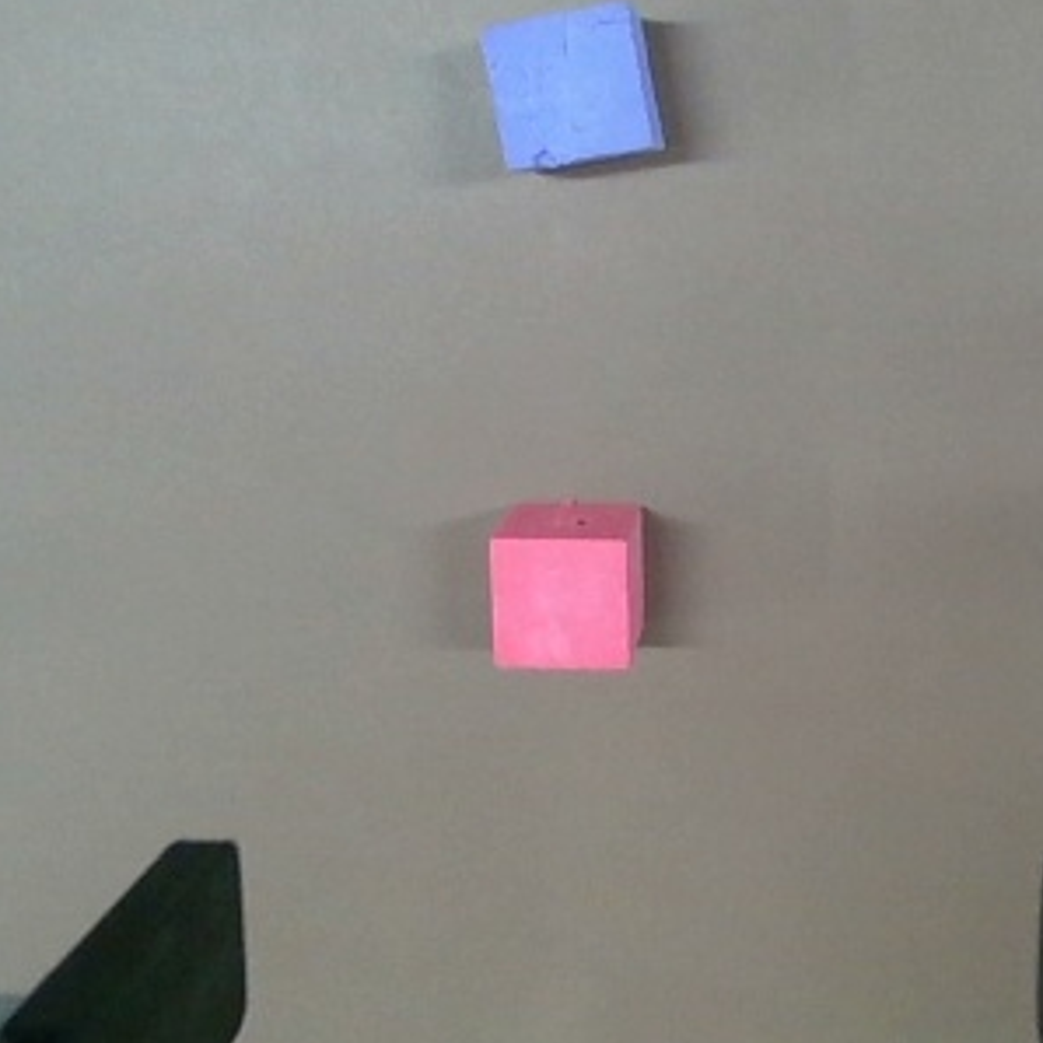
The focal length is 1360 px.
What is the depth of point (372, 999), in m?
0.688
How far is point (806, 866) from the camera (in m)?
0.665
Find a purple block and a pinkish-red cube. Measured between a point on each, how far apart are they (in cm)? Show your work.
Purple block: at (572, 85), depth ≈ 54.7 cm
Pinkish-red cube: at (565, 558), depth ≈ 58.3 cm
Difference across the image ≈ 19.4 cm
Depth difference = 58.3 − 54.7 = 3.6 cm
Distance = √(difference across the image² + depth difference²) = √(19.4² + 3.6²) = 19.7 cm
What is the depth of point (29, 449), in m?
0.640
